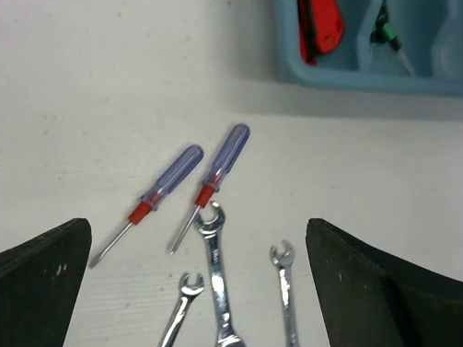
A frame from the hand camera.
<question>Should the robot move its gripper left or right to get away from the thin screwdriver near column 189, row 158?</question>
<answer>right</answer>
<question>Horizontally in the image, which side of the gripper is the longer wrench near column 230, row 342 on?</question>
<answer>right</answer>
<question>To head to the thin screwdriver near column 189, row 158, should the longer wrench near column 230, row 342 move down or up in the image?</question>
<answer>up</answer>
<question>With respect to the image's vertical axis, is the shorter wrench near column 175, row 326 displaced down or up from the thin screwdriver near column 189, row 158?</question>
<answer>down</answer>
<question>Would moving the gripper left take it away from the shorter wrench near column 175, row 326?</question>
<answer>No</answer>
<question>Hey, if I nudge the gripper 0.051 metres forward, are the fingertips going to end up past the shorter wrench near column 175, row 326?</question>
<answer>Yes</answer>
